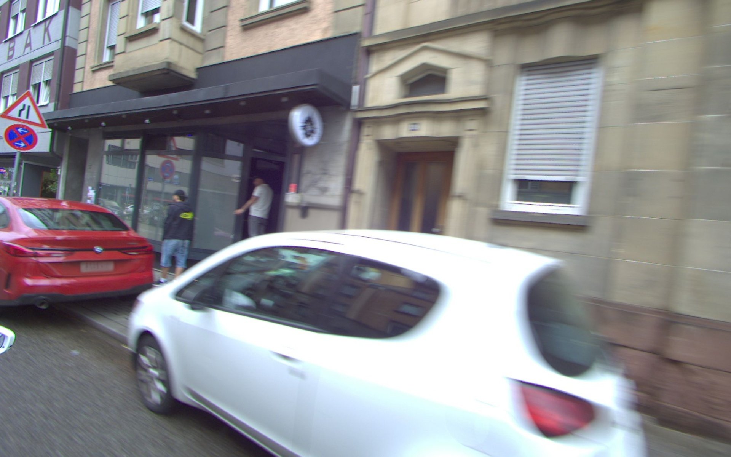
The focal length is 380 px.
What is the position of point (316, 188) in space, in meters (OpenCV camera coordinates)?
(-0.80, -0.77, 6.01)

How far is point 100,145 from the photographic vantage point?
10.1m

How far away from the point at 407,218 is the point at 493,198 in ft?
7.36

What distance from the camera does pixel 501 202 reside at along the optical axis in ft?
15.3

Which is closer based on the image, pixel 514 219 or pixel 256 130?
pixel 514 219

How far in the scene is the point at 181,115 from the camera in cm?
750

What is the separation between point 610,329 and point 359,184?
11.5ft

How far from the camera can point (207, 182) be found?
7861 millimetres

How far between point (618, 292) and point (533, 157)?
1738 millimetres

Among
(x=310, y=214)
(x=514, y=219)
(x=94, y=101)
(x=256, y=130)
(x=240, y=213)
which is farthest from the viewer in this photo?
(x=94, y=101)

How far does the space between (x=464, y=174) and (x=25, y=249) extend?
5135 mm

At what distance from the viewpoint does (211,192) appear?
7.89 metres

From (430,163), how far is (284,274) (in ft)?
11.5

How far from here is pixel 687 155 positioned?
365 cm

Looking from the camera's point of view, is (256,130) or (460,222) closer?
(460,222)

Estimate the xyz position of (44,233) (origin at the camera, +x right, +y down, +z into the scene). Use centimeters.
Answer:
(-378, -6, 440)

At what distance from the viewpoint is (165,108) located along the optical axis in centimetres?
704

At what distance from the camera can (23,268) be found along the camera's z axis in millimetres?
4161

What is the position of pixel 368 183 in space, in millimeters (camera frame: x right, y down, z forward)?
(25, -784, 5567)

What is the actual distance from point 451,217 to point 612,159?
1804 millimetres

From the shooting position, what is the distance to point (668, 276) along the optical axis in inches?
143

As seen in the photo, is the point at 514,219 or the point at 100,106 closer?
the point at 514,219

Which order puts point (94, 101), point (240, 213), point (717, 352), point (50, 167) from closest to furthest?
point (717, 352)
point (240, 213)
point (94, 101)
point (50, 167)
